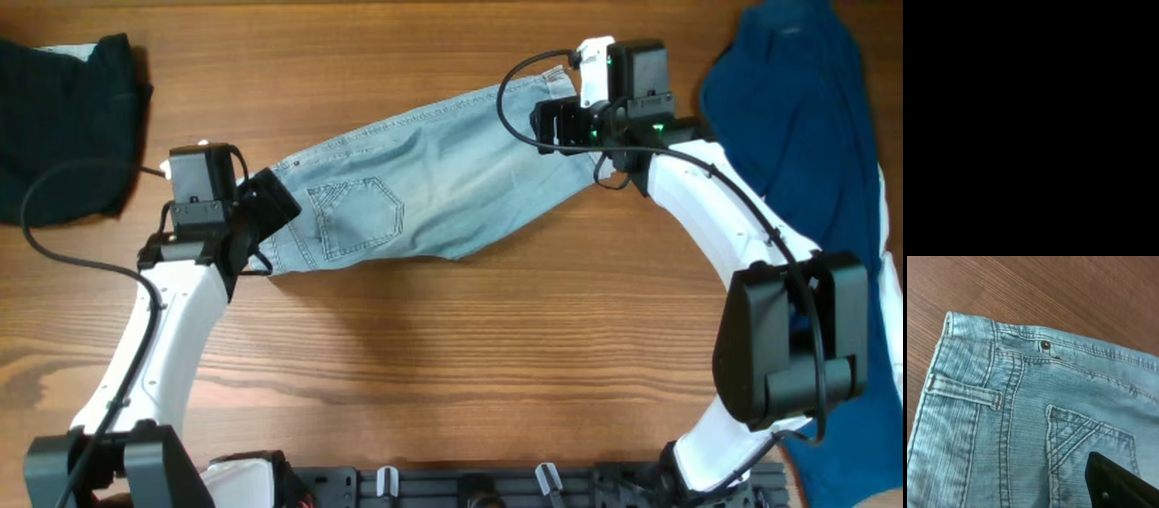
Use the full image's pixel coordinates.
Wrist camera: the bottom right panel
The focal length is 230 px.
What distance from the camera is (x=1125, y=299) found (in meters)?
0.283

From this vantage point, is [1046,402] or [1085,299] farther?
[1085,299]

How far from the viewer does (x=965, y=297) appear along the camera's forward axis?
200mm

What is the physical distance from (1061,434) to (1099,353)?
105 millimetres

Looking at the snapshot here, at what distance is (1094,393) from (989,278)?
0.143 meters

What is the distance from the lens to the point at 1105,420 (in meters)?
0.220

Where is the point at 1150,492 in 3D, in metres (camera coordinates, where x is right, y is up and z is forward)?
(0.032, -0.030, 0.068)

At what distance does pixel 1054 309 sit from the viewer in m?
0.240

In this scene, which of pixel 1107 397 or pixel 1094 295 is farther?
pixel 1094 295

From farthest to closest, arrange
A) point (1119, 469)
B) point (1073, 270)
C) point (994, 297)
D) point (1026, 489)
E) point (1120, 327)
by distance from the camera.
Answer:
point (1120, 327)
point (1073, 270)
point (994, 297)
point (1026, 489)
point (1119, 469)

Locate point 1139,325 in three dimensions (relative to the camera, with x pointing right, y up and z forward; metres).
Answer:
(0.123, 0.067, 0.289)

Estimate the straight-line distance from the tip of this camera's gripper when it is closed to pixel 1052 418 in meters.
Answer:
0.100

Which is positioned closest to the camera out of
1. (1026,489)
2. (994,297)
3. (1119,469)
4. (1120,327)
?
(1119,469)

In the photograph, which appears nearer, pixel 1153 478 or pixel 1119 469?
pixel 1119 469

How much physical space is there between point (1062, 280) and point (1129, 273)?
9.5 cm

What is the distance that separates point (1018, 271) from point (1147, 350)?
176 millimetres

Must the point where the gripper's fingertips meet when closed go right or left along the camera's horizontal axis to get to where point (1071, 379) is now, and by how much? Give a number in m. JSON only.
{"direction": "right", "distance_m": 0.047}

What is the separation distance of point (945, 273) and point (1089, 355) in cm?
15.9

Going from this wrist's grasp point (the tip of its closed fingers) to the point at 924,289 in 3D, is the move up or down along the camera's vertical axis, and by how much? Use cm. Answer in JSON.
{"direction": "up", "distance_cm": 11.5}

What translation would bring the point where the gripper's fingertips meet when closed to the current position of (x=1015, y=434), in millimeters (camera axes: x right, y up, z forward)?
(3, -6, 79)

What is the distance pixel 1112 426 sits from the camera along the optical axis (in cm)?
22.4

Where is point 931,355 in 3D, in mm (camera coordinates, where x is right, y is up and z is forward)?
(-86, 23, 182)

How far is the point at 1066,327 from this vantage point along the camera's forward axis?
0.802 ft

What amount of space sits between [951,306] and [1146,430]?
22.7 centimetres

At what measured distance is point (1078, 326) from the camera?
0.825ft

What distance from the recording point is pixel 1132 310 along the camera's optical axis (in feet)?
0.938

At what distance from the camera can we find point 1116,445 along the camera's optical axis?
0.226 metres
